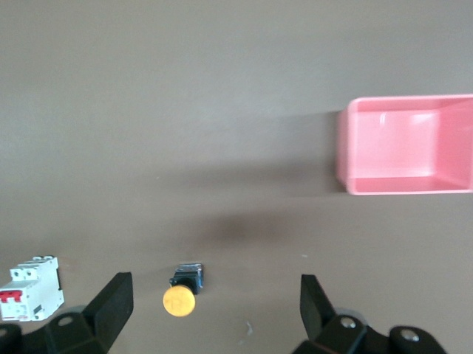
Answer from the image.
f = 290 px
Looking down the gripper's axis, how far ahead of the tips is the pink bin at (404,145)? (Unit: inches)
Approximately 9 inches
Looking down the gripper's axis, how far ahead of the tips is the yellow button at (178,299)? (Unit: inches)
Approximately 6 inches
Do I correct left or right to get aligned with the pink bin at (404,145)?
Right
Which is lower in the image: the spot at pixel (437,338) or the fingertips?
The spot at pixel (437,338)
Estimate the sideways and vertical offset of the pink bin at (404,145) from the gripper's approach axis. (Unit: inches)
9 inches to the right; 3 inches up
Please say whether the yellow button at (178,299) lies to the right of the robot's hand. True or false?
False
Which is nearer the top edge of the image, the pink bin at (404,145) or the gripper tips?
The pink bin at (404,145)
